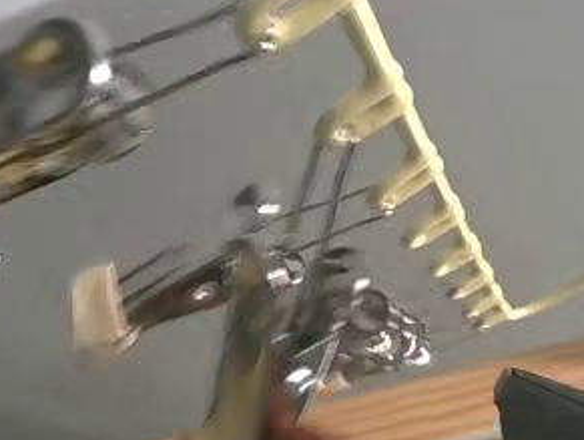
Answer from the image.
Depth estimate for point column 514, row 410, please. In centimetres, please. 10.8 cm
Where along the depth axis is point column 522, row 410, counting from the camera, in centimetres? 10.6 cm
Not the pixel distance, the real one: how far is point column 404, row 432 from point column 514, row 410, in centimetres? 47.4 cm
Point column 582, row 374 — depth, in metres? 0.561 m
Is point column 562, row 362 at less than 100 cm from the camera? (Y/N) Y
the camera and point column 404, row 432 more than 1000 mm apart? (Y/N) N
